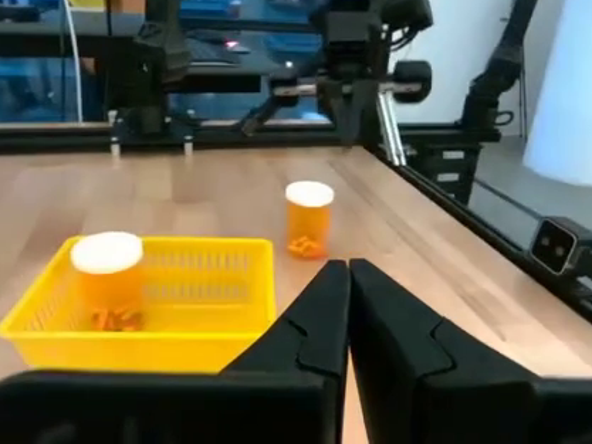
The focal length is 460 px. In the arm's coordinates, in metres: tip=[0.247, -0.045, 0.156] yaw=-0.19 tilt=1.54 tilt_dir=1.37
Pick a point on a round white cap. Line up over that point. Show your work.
Round white cap: pixel (310, 195)
Where the gripper would land: below the image
Offset right in the image ≈ 0.008 m
Offset up in the image ≈ 0.305 m
Image right, in the arm's axes = (cos(yaw), sin(yaw)) = (cos(-0.19), sin(-0.19)) = (0.982, -0.189)
Image up, in the arm's axes = (-sin(yaw), cos(yaw)) = (0.189, 0.982)
Move = offset right × image right + offset up × image up = 0.008 × (0.982, -0.189) + 0.305 × (0.189, 0.982) = (0.066, 0.298) m
New position = tip + move = (0.247, -0.045) + (0.066, 0.298) = (0.313, 0.253) m
Length of the move = √(0.066² + 0.298²) = 0.305 m
Lined up to begin with (within 0.02 m)? 0.305 ≥ 0.02, so no
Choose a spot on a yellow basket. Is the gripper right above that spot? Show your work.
Yellow basket: pixel (207, 274)
Where the gripper would land: below the image
Offset right in the image ≈ -0.072 m
Offset up in the image ≈ 0.215 m
Image right, in the arm's axes = (cos(yaw), sin(yaw)) = (cos(-0.19), sin(-0.19)) = (0.982, -0.189)
Image up, in the arm's axes = (-sin(yaw), cos(yaw)) = (0.189, 0.982)
Move = offset right × image right + offset up × image up = -0.072 × (0.982, -0.189) + 0.215 × (0.189, 0.982) = (-0.030, 0.225) m
New position = tip + move = (0.247, -0.045) + (-0.030, 0.225) = (0.217, 0.180) m
Length of the move = √((-0.030)² + 0.225²) = 0.227 m
Lined up (within 0.02 m)? 0.227 ≥ 0.02, so no
